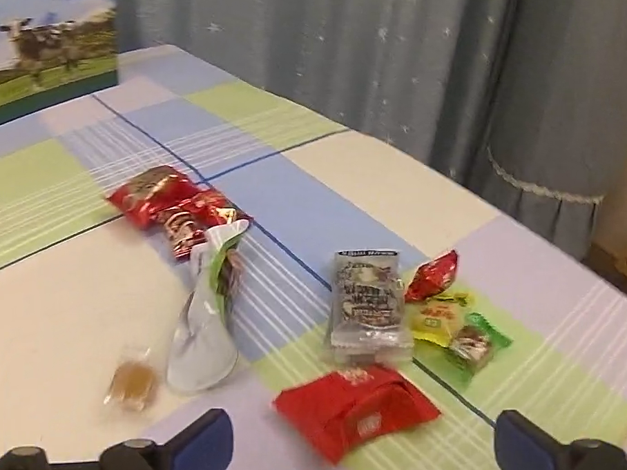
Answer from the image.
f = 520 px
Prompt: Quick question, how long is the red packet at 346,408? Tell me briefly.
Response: I'd put the red packet at 346,408 at 5.7 centimeters.

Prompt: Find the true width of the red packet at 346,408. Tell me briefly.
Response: 3.5 centimeters

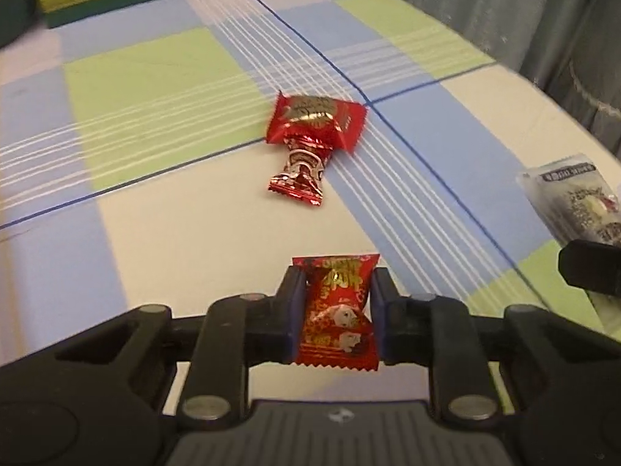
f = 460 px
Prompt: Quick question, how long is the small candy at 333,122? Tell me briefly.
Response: I'd put the small candy at 333,122 at 6.5 centimeters.

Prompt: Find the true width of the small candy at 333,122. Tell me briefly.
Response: 3.1 centimeters

